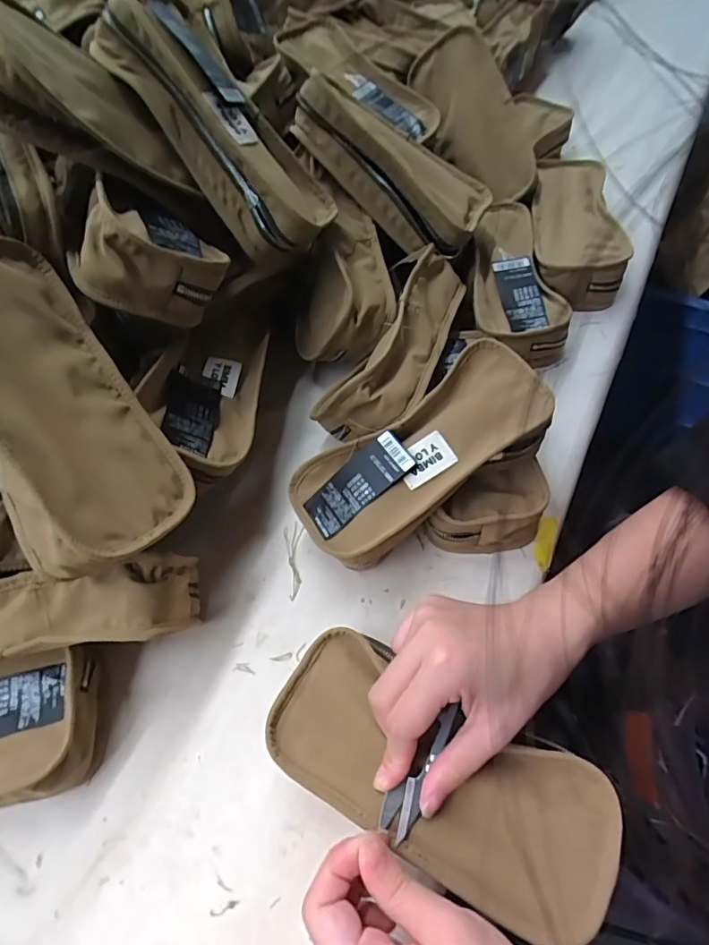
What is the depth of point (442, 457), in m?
0.341
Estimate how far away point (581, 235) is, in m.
0.508
